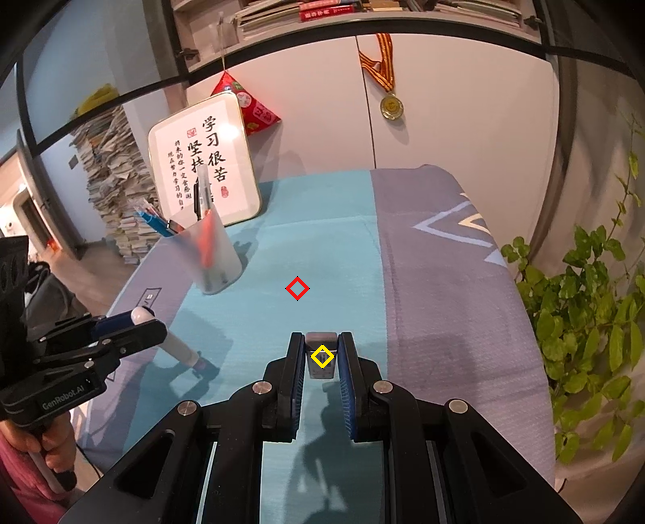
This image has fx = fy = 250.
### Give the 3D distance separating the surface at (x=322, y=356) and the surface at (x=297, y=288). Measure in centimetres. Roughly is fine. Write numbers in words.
fifteen centimetres

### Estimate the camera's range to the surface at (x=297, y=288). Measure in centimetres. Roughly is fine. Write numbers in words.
twenty-seven centimetres

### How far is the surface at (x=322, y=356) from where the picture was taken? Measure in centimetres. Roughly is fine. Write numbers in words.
twelve centimetres

